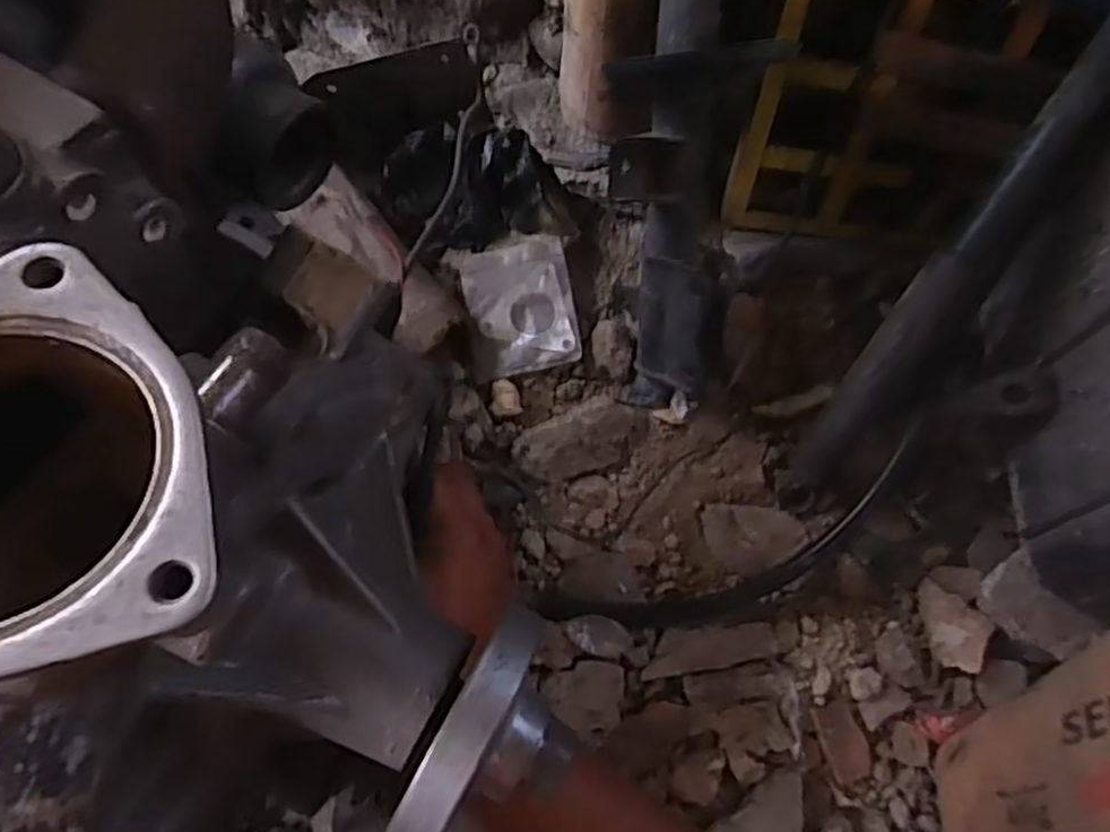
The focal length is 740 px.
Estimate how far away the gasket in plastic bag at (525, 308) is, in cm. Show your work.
Edge pixels: (511, 238), (536, 372)
Physical span ≈ 14.2 cm
Span in pixels = √((536 - 511)² + (372 - 238)²) = 136 px
Distance from the camera = focal length × physical span / span in pixels = 740 × 14.2 / 136 = 77.3 cm
